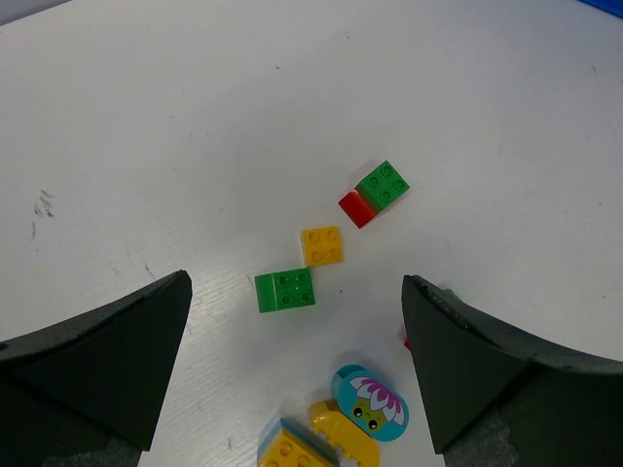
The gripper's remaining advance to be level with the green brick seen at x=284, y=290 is 8cm.
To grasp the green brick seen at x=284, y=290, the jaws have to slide left.
